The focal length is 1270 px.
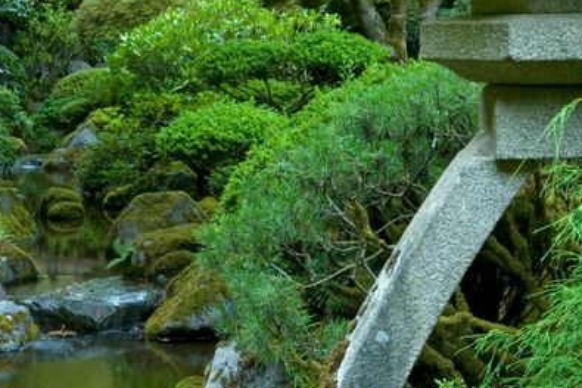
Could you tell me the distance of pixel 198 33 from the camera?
15127 mm

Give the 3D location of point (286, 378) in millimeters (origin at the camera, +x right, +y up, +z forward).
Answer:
(-22, -1031, 7213)

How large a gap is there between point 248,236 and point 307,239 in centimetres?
31

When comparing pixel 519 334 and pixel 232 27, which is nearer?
pixel 519 334

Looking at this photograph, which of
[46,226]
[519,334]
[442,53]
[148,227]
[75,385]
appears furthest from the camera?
[46,226]

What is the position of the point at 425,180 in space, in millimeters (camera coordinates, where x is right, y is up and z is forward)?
(706, 69, 6666)

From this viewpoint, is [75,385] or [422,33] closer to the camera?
[422,33]

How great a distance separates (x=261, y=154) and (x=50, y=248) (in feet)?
22.8

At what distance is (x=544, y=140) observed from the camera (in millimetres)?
5005

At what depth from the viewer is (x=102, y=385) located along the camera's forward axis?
371 inches

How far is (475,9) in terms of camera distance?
5.09 m

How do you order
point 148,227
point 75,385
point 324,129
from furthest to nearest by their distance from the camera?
point 148,227
point 75,385
point 324,129

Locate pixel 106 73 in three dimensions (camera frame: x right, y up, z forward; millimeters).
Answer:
(-2701, 1779, 18799)

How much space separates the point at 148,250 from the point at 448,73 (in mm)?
6220

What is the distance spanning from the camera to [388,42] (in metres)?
13.1

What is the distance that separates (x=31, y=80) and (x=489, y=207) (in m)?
18.7

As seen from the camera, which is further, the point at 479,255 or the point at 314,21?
the point at 314,21

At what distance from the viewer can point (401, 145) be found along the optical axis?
6.59 metres

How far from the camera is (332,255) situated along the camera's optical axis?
6.74 metres

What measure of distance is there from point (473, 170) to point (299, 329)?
165 centimetres

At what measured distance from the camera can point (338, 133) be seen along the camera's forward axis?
6.69 meters

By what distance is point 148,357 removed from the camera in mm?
10131

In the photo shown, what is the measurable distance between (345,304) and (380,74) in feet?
6.13
